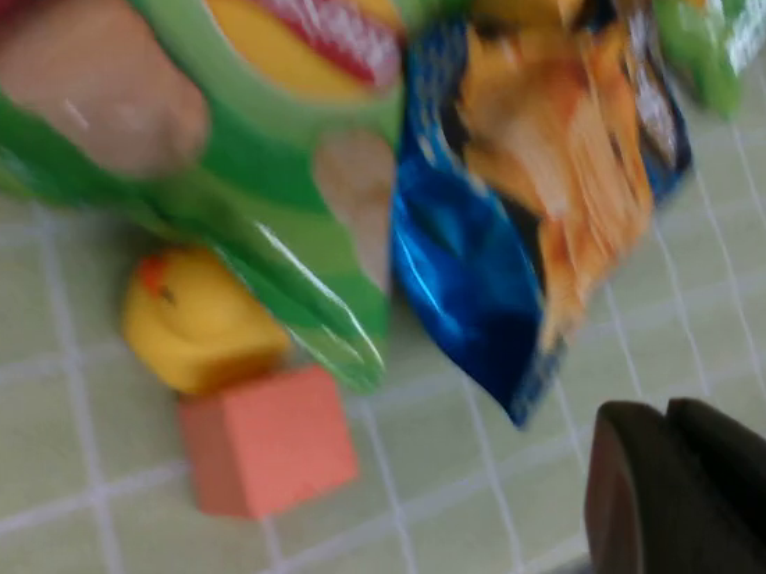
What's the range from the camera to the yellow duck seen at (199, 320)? approx. 23.6cm
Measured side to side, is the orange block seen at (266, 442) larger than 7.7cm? no
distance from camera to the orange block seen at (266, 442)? approx. 23.7cm
